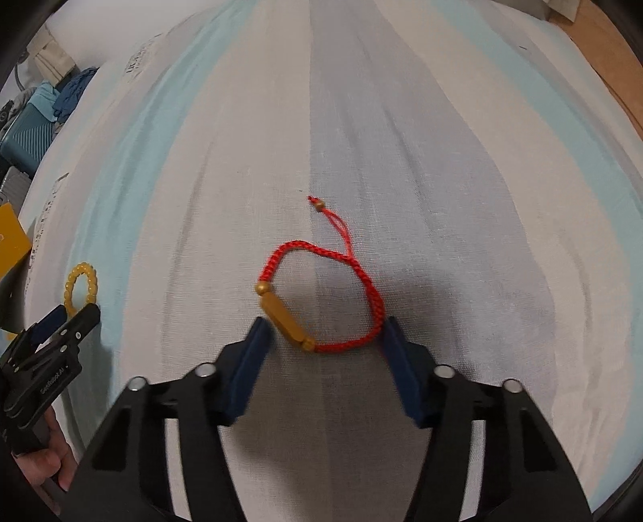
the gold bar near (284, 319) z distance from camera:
12 centimeters.
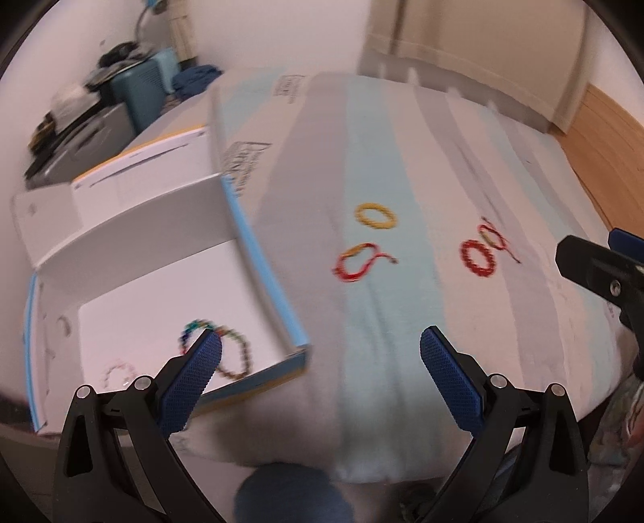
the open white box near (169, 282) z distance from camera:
31 centimeters.
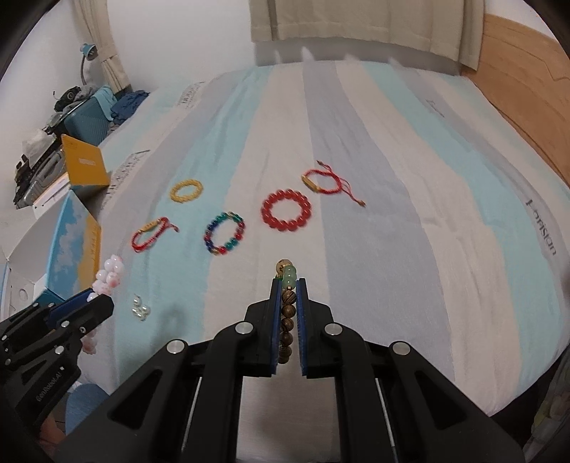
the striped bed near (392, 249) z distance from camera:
26 centimeters.
